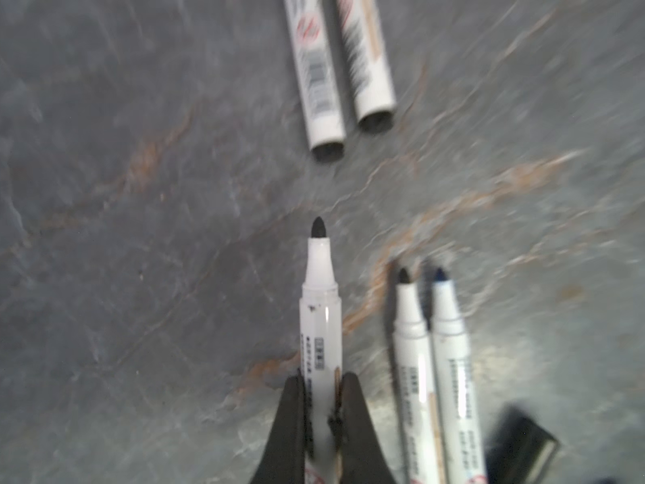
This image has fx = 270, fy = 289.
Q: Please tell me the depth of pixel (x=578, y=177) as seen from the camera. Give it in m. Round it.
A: 0.12 m
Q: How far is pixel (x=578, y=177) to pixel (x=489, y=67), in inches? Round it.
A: 2 in
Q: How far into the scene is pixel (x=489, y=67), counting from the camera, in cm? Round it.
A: 12 cm
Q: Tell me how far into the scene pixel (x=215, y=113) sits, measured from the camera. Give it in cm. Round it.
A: 12 cm
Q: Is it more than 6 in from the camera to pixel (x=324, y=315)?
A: no
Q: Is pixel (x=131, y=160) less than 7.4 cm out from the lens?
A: no
